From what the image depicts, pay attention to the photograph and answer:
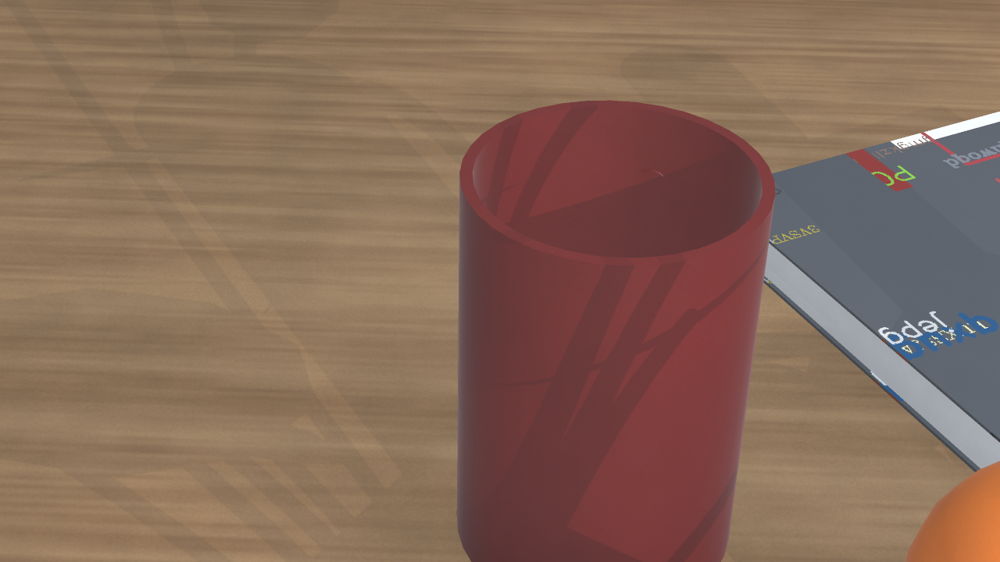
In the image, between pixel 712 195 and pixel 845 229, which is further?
pixel 845 229

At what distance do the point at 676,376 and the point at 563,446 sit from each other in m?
0.032

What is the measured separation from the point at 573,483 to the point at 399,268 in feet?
0.549

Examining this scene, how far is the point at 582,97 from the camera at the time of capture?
25.28 inches

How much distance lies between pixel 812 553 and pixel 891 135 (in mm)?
232

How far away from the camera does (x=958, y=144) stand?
1.921 feet

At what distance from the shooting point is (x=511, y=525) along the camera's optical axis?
0.411 meters

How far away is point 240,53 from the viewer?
66.6cm

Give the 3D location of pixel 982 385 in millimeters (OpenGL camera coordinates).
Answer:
(137, -30, -473)

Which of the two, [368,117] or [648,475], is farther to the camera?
[368,117]

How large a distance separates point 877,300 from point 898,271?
1.8 cm

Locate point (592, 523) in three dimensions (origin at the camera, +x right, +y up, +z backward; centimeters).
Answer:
(2.2, -5.8, -40.0)

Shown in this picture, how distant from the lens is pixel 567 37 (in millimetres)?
684

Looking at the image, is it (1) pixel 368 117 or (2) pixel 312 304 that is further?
(1) pixel 368 117

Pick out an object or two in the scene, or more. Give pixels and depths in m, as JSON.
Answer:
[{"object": "mug", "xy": [603, 343], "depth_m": 0.369}]

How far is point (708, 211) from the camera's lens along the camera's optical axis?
41.7 centimetres

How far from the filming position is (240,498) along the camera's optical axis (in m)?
0.452

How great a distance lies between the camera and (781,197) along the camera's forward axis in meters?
0.554
